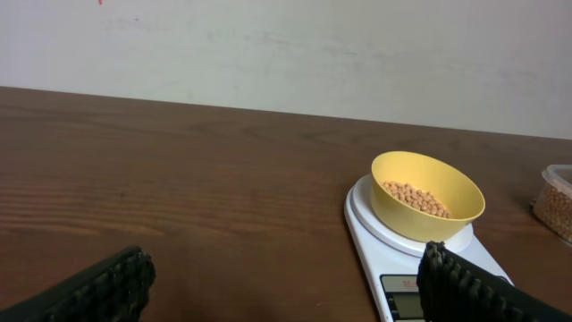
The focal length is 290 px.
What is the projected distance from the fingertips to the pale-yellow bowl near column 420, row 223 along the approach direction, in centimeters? 14.9 cm
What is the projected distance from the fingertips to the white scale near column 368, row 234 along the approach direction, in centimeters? 17.6 cm
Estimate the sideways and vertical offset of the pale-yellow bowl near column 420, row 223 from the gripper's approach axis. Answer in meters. right: 0.124 m, down: 0.100 m
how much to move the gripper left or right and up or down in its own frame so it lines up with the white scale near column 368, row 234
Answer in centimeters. right: 8.6 cm, down: 13.6 cm
